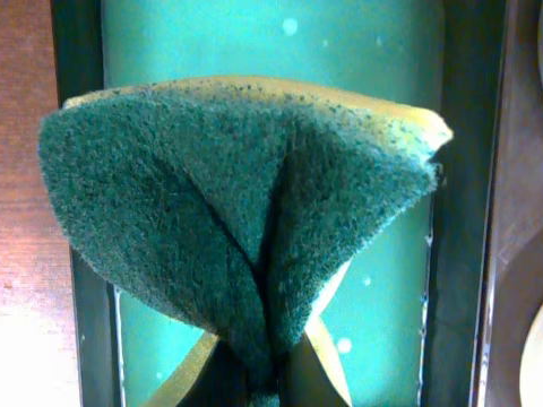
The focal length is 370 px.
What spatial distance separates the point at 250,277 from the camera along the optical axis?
7.0 cm

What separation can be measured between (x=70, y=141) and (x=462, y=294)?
18.7 cm

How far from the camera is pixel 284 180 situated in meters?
0.067

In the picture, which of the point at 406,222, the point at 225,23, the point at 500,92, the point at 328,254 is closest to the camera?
the point at 328,254

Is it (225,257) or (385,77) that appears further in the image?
(385,77)

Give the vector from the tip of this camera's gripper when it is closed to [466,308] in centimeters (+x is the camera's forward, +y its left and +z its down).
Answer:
(8.7, -9.9, 1.8)

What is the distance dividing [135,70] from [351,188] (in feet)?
0.518

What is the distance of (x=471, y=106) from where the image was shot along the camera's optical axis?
17.6 cm

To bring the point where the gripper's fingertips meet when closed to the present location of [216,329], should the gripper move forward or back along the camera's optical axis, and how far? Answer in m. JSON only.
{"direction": "back", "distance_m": 0.024}

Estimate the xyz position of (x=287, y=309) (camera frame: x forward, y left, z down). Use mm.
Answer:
(70, -3, 20)

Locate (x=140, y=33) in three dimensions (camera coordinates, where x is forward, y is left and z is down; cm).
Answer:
(18.0, 6.5, -8.4)

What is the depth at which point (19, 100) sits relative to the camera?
0.182 metres

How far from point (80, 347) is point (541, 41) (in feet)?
0.915

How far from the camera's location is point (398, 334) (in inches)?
8.41

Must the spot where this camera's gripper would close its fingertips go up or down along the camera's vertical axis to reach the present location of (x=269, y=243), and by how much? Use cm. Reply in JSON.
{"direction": "up", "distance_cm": 2.6}

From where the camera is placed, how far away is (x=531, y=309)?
22.6cm

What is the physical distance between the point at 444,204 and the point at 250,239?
6.29 inches

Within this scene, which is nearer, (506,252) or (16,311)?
(16,311)

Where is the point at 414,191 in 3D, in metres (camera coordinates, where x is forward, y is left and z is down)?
(0.062, -0.024, -0.002)

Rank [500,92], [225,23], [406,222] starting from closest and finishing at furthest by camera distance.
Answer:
1. [500,92]
2. [225,23]
3. [406,222]

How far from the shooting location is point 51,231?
192mm

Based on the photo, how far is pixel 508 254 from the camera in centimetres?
22.0

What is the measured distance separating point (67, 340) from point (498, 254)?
0.254 meters

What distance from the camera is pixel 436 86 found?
0.196m

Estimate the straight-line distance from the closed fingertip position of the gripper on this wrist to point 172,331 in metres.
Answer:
0.124

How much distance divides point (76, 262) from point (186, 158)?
11.7cm
